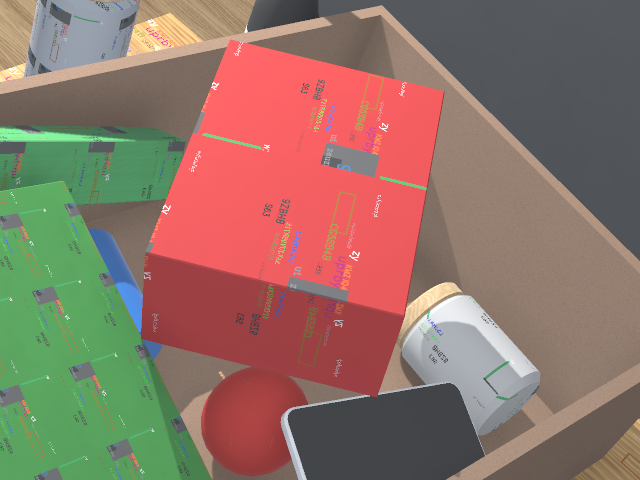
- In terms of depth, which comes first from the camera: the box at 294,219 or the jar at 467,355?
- the box
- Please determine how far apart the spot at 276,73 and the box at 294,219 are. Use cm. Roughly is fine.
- 14cm
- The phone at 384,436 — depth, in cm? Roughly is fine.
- 79cm
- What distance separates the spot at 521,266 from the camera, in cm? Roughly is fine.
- 93cm
